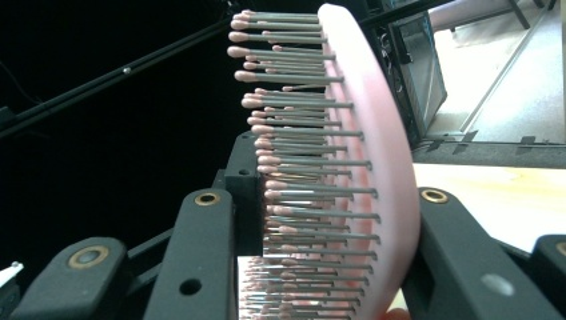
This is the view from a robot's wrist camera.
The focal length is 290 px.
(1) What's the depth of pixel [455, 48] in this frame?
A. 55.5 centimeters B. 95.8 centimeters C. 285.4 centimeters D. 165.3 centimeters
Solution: C
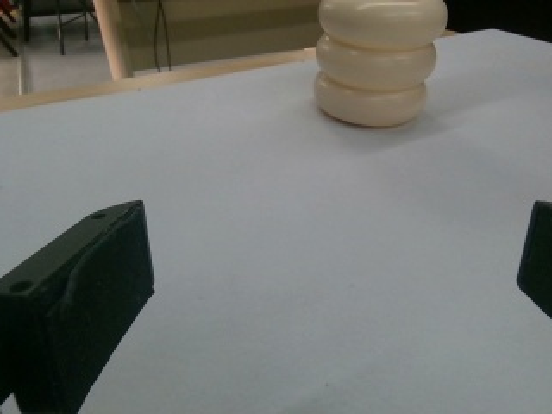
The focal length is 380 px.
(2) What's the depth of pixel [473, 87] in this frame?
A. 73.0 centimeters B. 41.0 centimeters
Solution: B
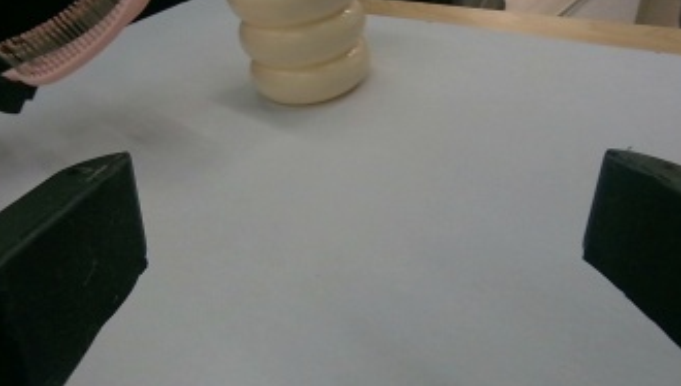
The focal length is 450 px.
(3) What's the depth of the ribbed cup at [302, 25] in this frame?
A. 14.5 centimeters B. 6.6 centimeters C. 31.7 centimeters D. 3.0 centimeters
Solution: C
